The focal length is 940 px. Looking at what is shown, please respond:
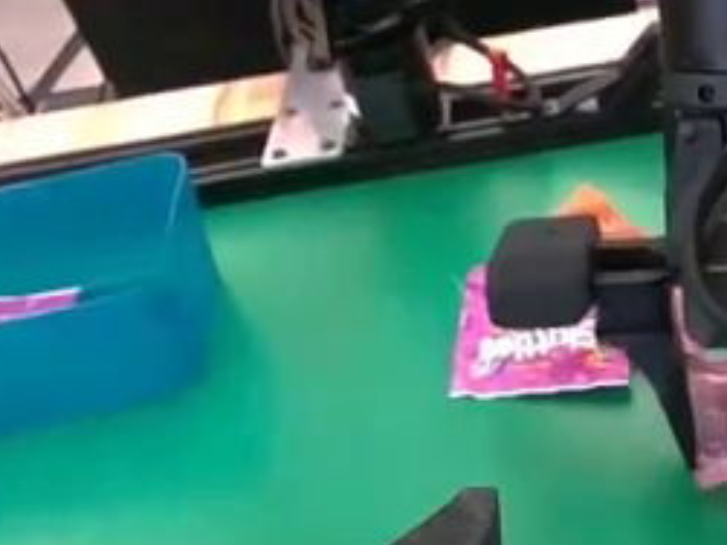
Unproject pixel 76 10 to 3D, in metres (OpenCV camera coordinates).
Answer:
(-0.406, -0.380, 1.540)

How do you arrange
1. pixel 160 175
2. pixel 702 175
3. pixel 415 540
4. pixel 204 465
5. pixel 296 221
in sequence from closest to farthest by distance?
pixel 415 540 → pixel 702 175 → pixel 204 465 → pixel 160 175 → pixel 296 221

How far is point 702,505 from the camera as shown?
33.6 centimetres

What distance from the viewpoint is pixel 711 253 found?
0.275 meters

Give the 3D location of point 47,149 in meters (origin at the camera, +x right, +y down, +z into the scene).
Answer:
(-0.216, -0.084, 0.734)

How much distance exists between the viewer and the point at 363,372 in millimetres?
455

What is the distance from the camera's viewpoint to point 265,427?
442mm

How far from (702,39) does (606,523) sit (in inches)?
7.12

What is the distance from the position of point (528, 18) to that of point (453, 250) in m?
0.447

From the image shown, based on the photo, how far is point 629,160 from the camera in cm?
53.8

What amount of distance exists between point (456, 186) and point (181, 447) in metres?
0.222

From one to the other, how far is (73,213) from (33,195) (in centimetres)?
2.1

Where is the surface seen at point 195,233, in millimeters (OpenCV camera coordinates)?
(-82, -19, 515)

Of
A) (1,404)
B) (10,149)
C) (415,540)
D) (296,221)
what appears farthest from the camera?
(10,149)

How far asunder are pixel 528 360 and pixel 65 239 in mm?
277

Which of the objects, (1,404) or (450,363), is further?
(1,404)

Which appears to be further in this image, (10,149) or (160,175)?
(10,149)

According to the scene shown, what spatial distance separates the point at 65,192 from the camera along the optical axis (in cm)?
54.6

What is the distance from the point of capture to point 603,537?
0.339m

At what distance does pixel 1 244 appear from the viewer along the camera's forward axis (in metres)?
0.566

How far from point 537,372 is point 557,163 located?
18.4 cm

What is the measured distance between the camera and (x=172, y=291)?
45.7cm
